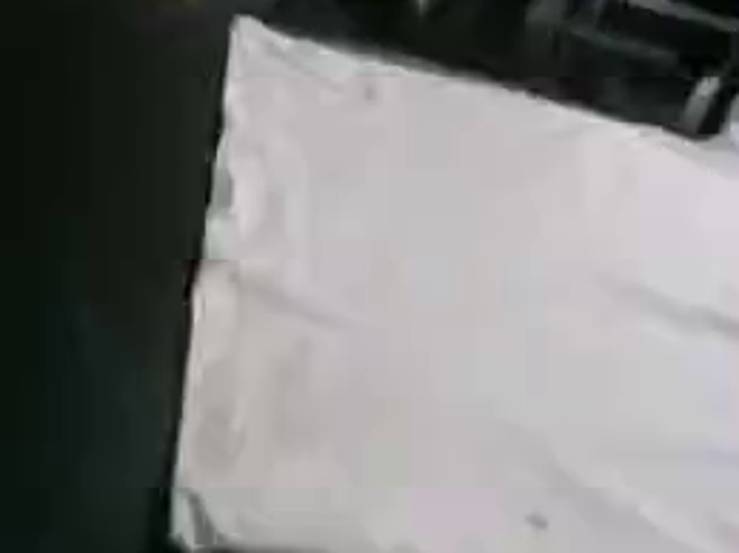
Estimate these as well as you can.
[request] Does the camera see point 35,152 at a greater distance than point 64,360?
[A] No
[B] Yes
[reply] [B]
[request] Point 109,275 or point 112,406, which one's closer?
[A] point 112,406
[B] point 109,275
[reply] [A]
[request] Is point 67,397 farther from the camera than point 129,152, or is it the other way around?
[A] point 67,397
[B] point 129,152
[reply] [B]
[request] What distance is there between point 35,152 and point 67,397?
[A] 19 centimeters
[B] 40 centimeters
[reply] [A]
[request] Measure point 112,406 to point 109,275, straight line.
[A] 9 centimeters
[B] 4 centimeters
[reply] [A]
